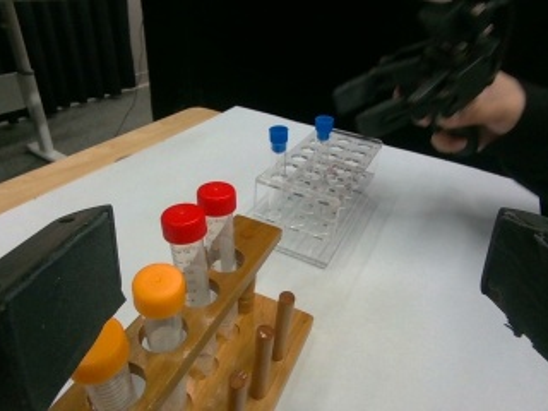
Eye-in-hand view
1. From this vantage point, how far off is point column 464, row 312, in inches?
Around 12.4 in.
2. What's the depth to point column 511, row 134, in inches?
Around 13.4 in.
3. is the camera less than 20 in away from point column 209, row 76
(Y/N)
N.
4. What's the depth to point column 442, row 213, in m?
Around 0.443 m.
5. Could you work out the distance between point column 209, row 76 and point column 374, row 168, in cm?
Around 109.0 cm.
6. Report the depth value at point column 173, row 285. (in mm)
Around 147 mm.
